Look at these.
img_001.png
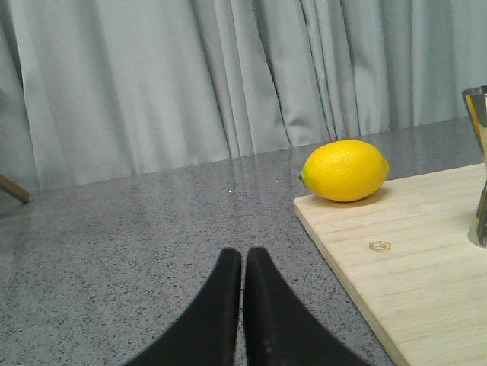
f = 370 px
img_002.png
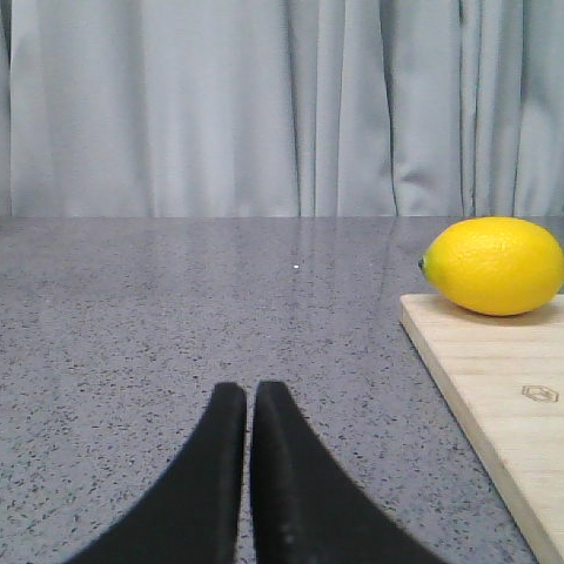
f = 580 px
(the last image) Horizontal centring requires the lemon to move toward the left.
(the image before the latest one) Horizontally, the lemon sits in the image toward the right.
